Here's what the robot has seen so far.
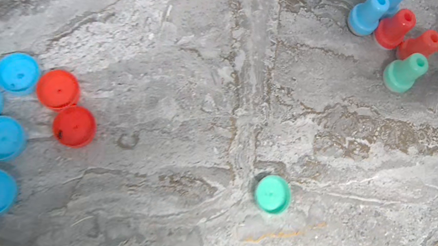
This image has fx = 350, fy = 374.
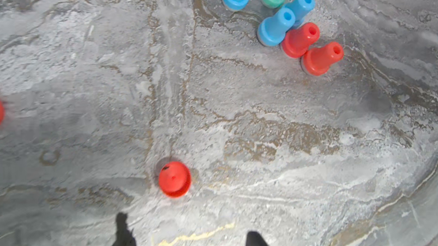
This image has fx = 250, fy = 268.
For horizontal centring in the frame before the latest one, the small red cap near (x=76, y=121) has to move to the right.
